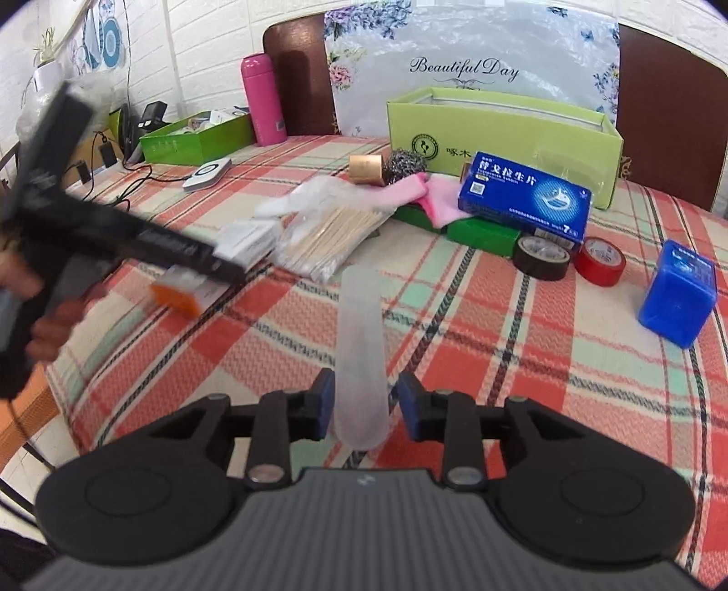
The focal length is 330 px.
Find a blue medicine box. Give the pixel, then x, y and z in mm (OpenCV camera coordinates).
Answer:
[523,196], at (128, -79, 245)

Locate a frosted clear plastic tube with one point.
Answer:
(362, 359)

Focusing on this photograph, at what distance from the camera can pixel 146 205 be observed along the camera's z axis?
1.483 ft

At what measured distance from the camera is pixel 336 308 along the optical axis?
23.5 centimetres

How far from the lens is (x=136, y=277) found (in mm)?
296

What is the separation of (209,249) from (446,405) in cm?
15.3

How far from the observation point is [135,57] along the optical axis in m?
0.724

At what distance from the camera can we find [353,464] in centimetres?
15.0

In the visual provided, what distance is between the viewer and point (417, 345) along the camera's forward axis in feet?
0.669

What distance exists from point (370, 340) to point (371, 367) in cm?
2.5

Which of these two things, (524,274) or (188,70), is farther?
(188,70)

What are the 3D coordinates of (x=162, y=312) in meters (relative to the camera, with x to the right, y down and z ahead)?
(-0.171, 0.016, 0.250)

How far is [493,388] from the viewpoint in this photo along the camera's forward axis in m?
0.174

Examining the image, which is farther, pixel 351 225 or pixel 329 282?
pixel 351 225

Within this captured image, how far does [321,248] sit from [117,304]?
0.211 meters

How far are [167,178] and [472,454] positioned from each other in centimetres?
67.3

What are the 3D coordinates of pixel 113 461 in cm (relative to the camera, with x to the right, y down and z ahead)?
(-5.1, 3.4, 4.8)

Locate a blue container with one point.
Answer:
(677, 296)

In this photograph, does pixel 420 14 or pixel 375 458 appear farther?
pixel 420 14

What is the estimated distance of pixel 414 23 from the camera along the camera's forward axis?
40.0cm

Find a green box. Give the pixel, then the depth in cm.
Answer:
(482, 237), 26.4 cm
